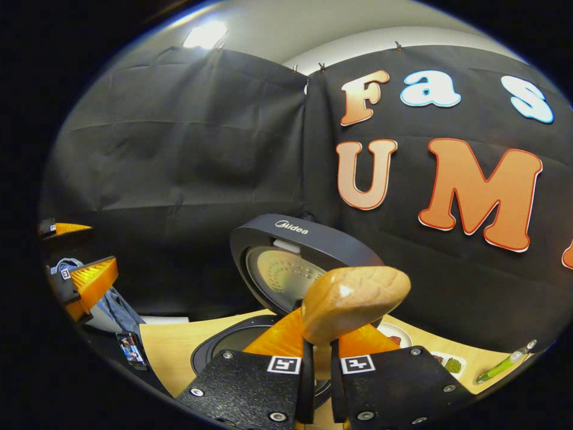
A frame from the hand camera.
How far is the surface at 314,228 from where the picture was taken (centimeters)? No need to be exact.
17 cm
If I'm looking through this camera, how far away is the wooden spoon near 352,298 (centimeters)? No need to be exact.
7 cm
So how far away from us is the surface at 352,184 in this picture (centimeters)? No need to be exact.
72 cm
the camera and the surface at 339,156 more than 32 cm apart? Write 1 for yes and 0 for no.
1
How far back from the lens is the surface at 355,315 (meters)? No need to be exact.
0.07 m
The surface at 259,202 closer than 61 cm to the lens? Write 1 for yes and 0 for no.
0
